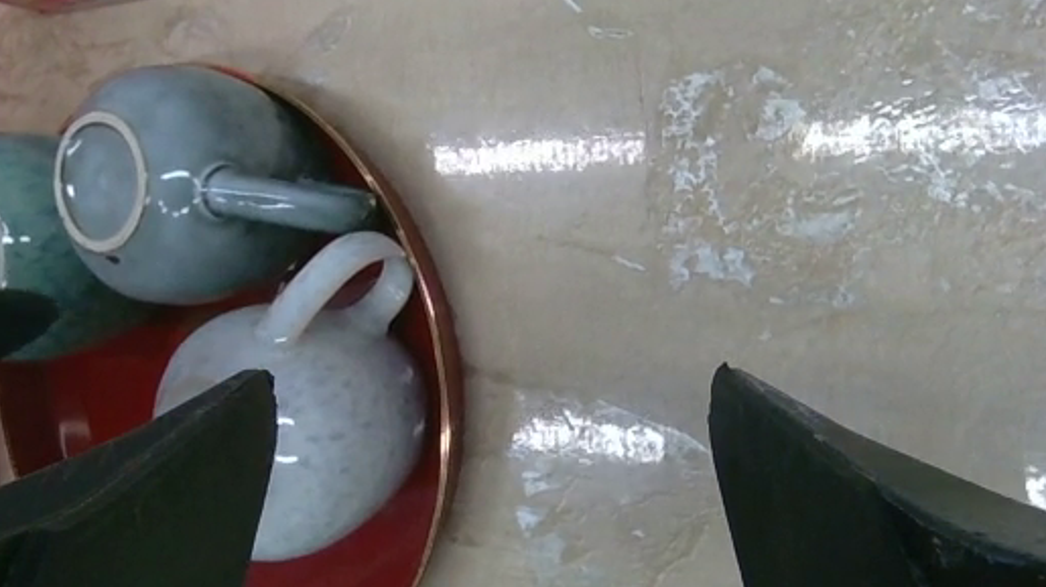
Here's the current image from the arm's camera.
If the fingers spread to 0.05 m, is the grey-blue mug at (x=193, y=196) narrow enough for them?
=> No
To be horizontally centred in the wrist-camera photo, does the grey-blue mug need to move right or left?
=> Right
